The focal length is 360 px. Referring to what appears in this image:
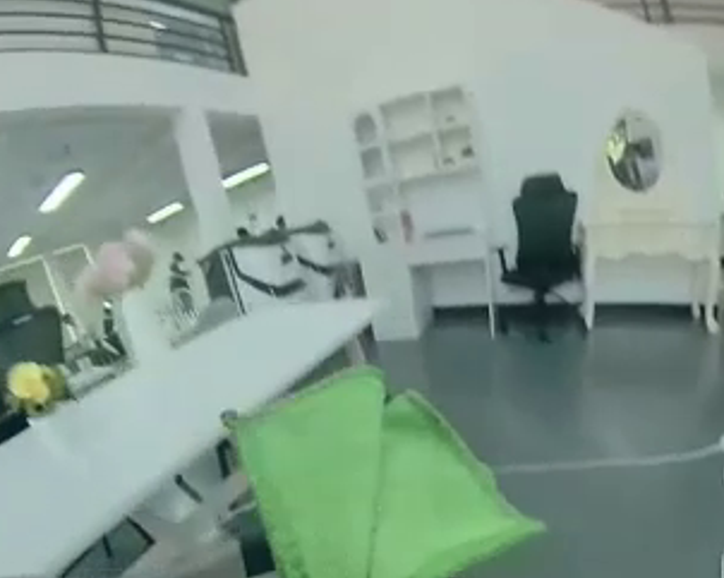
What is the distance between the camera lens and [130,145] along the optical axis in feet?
11.989

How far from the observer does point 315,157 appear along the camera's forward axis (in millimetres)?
3440

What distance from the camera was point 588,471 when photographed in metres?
1.085

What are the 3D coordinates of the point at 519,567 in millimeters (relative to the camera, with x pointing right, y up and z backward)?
(463, -752, -772)

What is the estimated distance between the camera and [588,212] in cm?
267.1

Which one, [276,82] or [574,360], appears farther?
[276,82]

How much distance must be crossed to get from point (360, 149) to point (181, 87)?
1649 millimetres

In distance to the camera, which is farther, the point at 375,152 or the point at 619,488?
the point at 375,152

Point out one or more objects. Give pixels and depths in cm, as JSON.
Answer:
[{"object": "cloth", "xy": [358, 492], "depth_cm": 8.8}]

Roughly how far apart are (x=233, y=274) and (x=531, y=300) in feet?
7.990

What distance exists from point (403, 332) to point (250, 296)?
126.1 centimetres

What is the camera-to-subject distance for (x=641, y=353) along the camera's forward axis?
6.340 feet

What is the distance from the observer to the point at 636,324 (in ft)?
7.867

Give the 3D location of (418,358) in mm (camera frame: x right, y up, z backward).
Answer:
(400, -479, -2508)

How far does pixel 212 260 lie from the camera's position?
105.30 inches

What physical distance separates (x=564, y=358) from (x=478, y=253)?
3.164ft

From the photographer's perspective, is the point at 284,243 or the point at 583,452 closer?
the point at 583,452

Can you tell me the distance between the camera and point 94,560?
3.192ft
